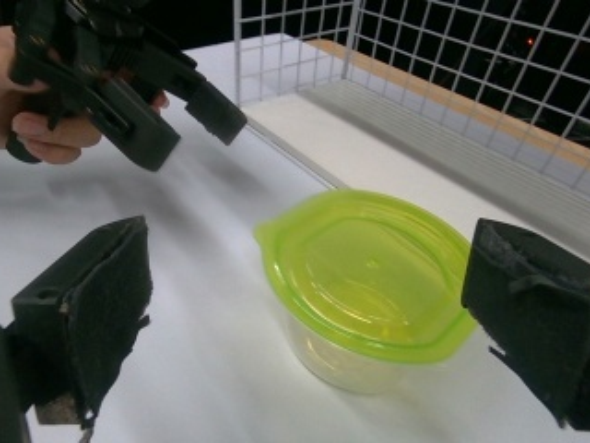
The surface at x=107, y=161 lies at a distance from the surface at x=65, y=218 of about 7.7 centimeters.
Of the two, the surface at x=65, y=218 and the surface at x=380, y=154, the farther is the surface at x=380, y=154.
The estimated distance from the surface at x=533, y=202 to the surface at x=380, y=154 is 12.4 centimeters.
